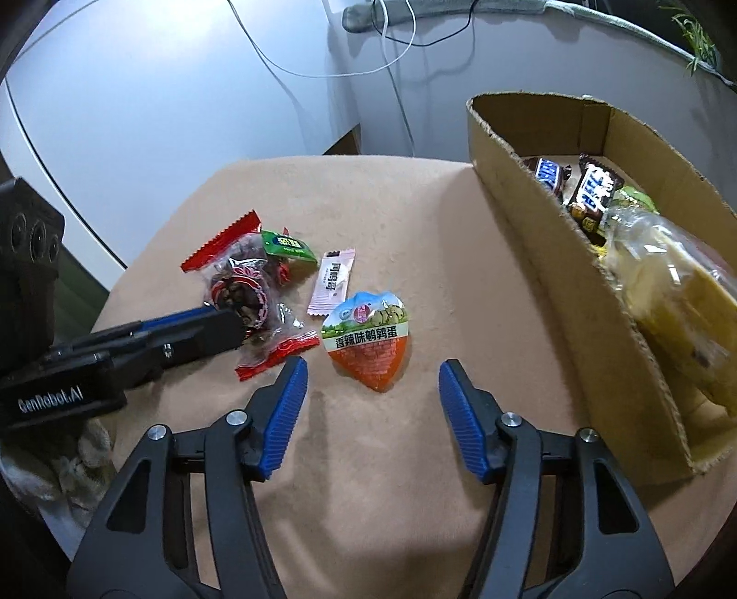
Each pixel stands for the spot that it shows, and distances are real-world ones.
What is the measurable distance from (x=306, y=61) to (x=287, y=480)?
64.5 centimetres

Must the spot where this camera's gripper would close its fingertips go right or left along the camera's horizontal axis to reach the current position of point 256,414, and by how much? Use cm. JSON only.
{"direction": "left", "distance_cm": 3.5}

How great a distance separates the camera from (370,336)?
128mm

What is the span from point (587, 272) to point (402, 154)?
690mm

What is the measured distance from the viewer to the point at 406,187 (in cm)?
21.3

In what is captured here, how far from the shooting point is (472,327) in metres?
0.136

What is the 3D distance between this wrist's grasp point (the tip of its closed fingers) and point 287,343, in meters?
0.053

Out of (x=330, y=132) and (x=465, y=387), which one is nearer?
(x=465, y=387)

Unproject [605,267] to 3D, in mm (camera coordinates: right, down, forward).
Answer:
(76, -8, 68)

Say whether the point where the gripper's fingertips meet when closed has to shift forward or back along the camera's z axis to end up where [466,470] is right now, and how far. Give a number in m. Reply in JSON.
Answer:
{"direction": "back", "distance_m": 0.032}

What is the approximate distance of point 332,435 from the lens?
0.119 meters

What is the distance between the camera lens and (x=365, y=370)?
12.7 centimetres

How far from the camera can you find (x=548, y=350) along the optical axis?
11.8 centimetres

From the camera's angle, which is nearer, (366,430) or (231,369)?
(366,430)

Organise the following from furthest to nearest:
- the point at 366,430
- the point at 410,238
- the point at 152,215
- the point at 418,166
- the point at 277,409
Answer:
the point at 152,215 > the point at 418,166 > the point at 410,238 > the point at 366,430 > the point at 277,409

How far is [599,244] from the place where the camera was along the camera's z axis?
0.132 metres

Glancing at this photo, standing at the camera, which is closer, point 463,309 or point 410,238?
point 463,309

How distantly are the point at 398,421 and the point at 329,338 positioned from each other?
0.166 feet

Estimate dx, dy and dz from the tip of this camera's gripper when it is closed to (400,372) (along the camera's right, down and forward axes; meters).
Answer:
(0.013, 0.002, 0.002)

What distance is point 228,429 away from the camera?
0.210 feet

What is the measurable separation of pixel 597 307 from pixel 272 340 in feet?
0.496

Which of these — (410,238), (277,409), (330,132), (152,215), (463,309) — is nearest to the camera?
(277,409)

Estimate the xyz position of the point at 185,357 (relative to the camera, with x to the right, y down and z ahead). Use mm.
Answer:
(-74, 27, 94)

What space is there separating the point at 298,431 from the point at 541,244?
15.0 cm

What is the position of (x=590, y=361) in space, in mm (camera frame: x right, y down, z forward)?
(91, 29, 89)

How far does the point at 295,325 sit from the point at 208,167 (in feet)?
1.150

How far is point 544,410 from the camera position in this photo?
0.103 metres
